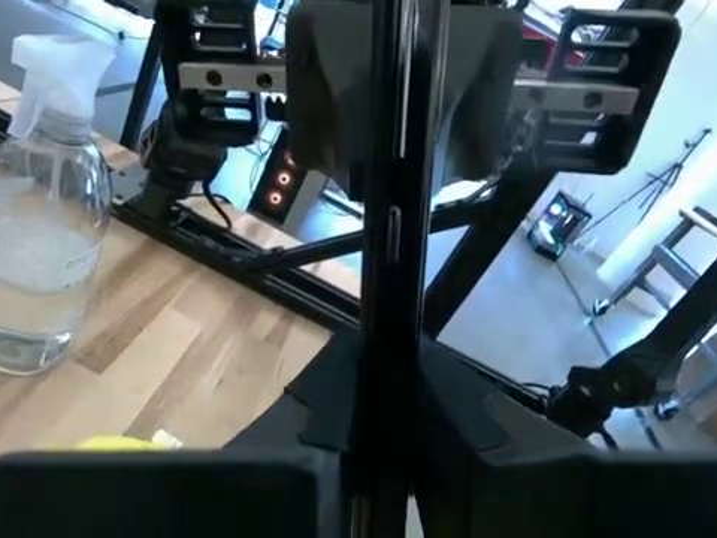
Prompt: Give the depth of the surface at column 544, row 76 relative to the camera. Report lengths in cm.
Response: around 17.8 cm

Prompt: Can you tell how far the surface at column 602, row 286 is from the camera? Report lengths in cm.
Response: around 385.5 cm

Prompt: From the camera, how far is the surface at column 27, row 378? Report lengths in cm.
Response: around 36.8 cm

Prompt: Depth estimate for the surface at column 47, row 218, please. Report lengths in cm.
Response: around 31.0 cm

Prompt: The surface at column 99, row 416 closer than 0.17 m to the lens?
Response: nope

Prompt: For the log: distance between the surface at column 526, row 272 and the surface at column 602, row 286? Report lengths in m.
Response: around 0.682 m

